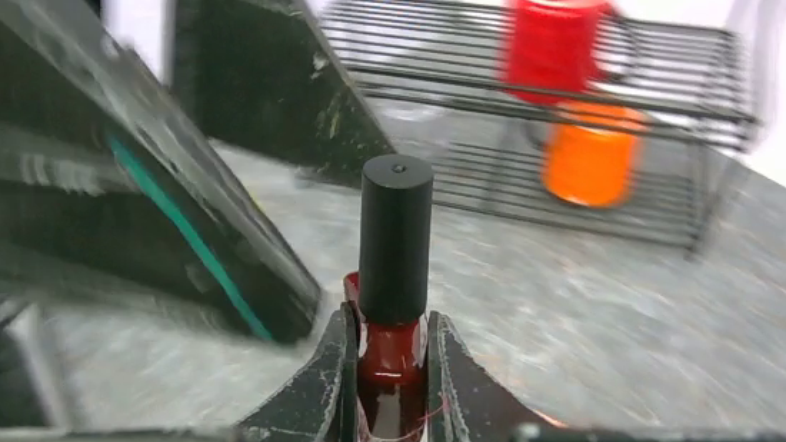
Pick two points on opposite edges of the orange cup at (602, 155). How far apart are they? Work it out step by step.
Real span ≈ 8.6 cm
Edge pixels: (549, 141), (633, 164)
Apparent span = √((633 - 549)² + (164 - 141)²) = 87 px
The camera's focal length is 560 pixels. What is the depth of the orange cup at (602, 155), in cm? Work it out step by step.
Depth = focal length × real span / apparent span = 560 × 8.6 / 87 = 55.4 cm
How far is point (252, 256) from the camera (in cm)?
9.4
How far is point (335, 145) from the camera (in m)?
0.17
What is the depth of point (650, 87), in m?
0.70
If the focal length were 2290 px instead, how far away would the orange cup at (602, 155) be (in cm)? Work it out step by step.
Depth = focal length × real span / apparent span = 2290 × 8.6 / 87 = 226.4 cm
